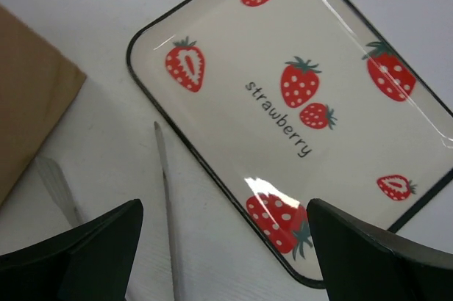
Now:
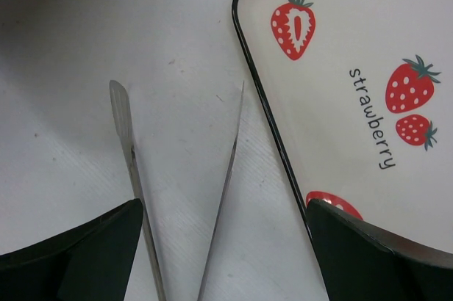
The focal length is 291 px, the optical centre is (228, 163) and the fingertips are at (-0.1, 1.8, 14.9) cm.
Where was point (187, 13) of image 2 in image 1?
[90, 82]
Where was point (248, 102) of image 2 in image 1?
[169, 140]
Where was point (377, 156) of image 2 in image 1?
[294, 147]
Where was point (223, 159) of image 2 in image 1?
[162, 196]
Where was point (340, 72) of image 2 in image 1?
[237, 89]
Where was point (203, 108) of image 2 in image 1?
[130, 158]
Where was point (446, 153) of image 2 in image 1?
[348, 126]
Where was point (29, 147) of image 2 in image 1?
out of view
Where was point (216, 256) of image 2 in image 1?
[186, 286]
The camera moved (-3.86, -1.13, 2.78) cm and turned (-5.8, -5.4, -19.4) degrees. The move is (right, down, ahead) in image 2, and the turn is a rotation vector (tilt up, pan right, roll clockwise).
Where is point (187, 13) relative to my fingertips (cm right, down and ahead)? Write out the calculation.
In image 1: (90, 82)
Lens distortion: small
With the camera's turn undone = (90, 82) rotated by (5.8, 5.4, 19.4) degrees = (156, 16)
Shift in x = 156 - 187 = -31 px
Pixels from centre = 156 - 228 = -72 px
Depth = (focal length * move right - pixels from centre * move ahead) / shift = (291 * (-3.86) - (-72) * 2.78) / (-31) = (-1123.26 - (-200.16)) / (-31) = -923.1 / (-31) = 29.8 cm
Right of the camera ≈ -4.2 cm
Down from the camera ≈ -15.7 cm
Offset = (right, down, depth) - fingertips = (-4.2, -15.7, 29.8) - (-0.1, 1.8, 14.9) = (-4.1, -17.5, 14.9) cm
Between the fingers? no
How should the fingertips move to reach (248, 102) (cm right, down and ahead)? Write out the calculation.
In image 1: (169, 140)
Lens distortion: small
With the camera's turn undone = (169, 140) rotated by (5.8, 5.4, 19.4) degrees = (212, 97)
Shift in x = 212 - 248 = -36 px
Pixels from centre = 212 - 228 = -16 px
Depth = (focal length * move right - pixels from centre * move ahead) / shift = (291 * (-3.86) - (-16) * 2.78) / (-36) = (-1123.26 - (-44.48)) / (-36) = -1078.78 / (-36) = 30.0 cm
Right of the camera = (x - centre x) * depth / focal length = (248 - 228) * 30.0 / 291 = 2.1 cm
Down from the camera = (y - centre y) * depth / focal length = (102 - 163) * 30.0 / 291 = -6.3 cm
Offset = (right, down, depth) - fingertips = (2.1, -6.3, 30.0) - (-0.1, 1.8, 14.9) = (2.2, -8.1, 15.1) cm
Between the fingers? no
